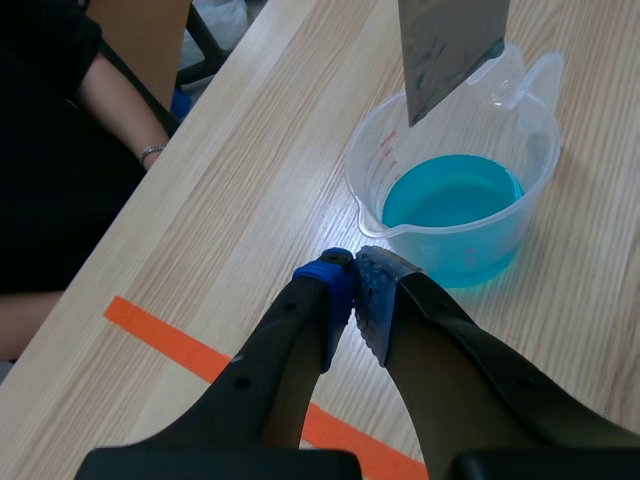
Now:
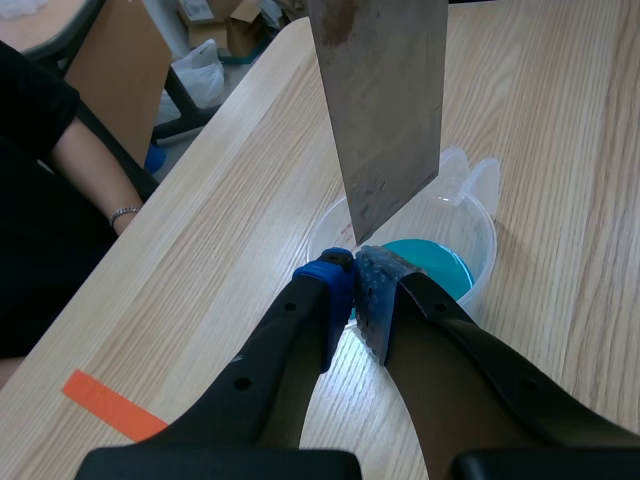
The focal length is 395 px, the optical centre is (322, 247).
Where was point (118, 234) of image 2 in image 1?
[146, 170]
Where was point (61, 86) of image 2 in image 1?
[83, 19]
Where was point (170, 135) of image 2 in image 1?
[194, 80]
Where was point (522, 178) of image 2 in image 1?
[582, 90]
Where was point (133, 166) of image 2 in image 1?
[159, 108]
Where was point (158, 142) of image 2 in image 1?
[183, 88]
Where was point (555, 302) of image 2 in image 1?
[614, 221]
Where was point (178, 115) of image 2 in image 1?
[201, 58]
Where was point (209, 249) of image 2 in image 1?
[240, 177]
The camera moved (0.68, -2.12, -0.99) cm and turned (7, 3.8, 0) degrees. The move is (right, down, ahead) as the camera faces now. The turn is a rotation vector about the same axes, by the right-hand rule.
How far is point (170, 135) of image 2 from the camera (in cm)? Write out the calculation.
In image 1: (194, 80)
Lens distortion: small
Without the rotation = (194, 80) rotated by (-7, -3.8, 0) degrees = (171, 131)
Shift in y = 131 − 135 = -4 px, too small to triangulate
Depth ≈ 190.8 cm
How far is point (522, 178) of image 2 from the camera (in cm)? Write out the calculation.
In image 1: (582, 90)
Lens distortion: small
Without the rotation = (582, 90) rotated by (-7, -3.8, 0) degrees = (537, 148)
Shift in y = 148 − 178 = -30 px
Pixels from centre = 148 − 247 = -99 px
Depth = (focal length × move down − pixels from centre × move ahead) ÷ shift = (395 × (-2.12) − (-99) × (-0.99)) ÷ (-30) = (-837.4 − 98.01) ÷ (-30) = -935.41 ÷ (-30) = 31.2 cm
